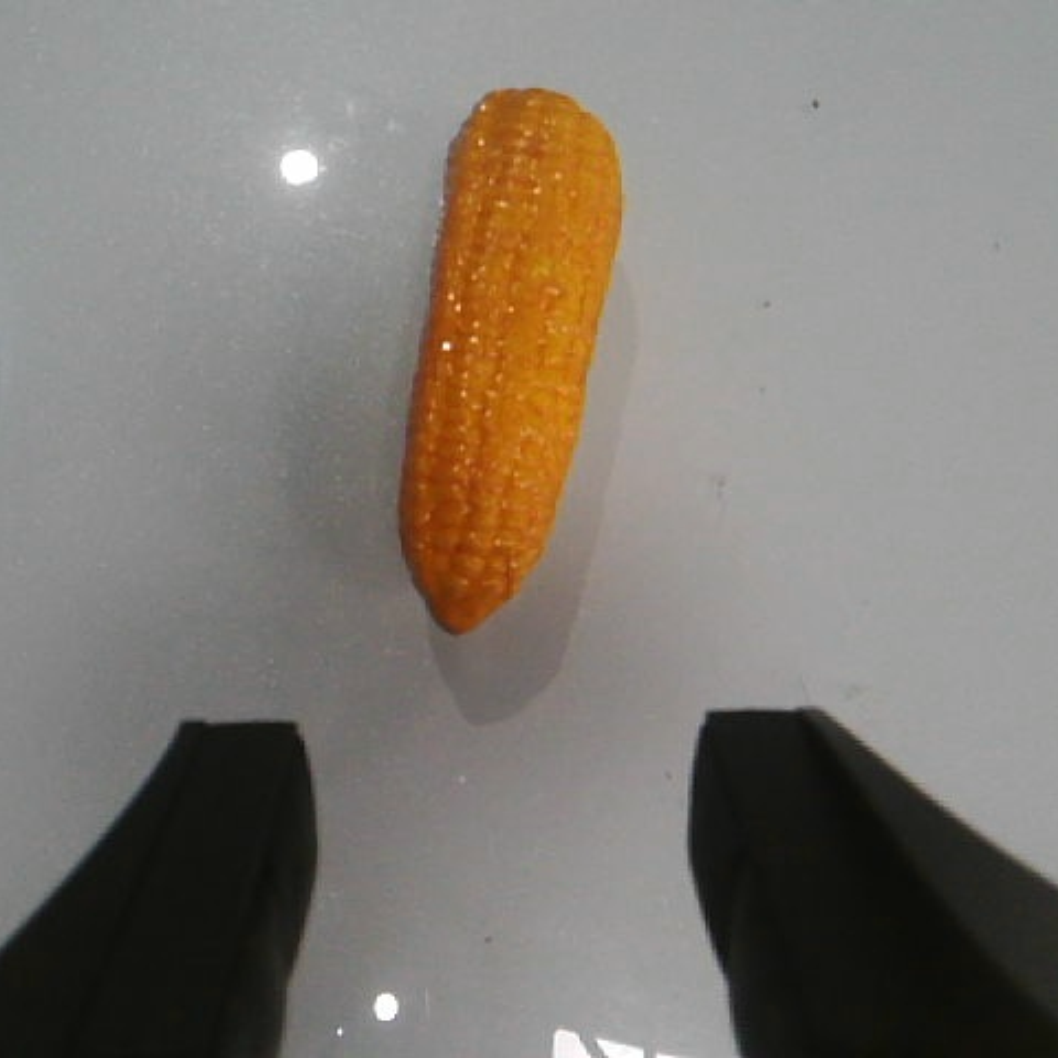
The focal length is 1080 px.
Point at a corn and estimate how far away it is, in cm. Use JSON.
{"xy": [532, 221], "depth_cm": 25.8}
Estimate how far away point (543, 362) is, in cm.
25.0
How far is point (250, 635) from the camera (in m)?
0.274
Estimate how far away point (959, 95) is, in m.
0.316
